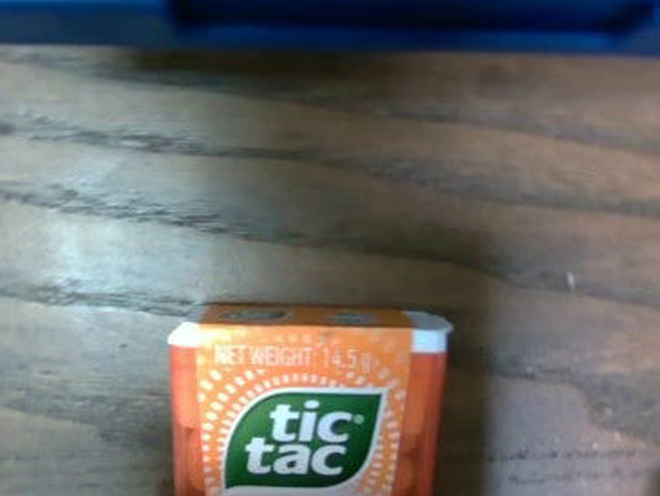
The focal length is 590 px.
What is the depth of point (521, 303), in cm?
9.7
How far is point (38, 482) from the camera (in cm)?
10.2
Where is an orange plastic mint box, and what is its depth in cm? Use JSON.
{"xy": [308, 382], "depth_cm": 8.0}
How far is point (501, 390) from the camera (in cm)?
10.0
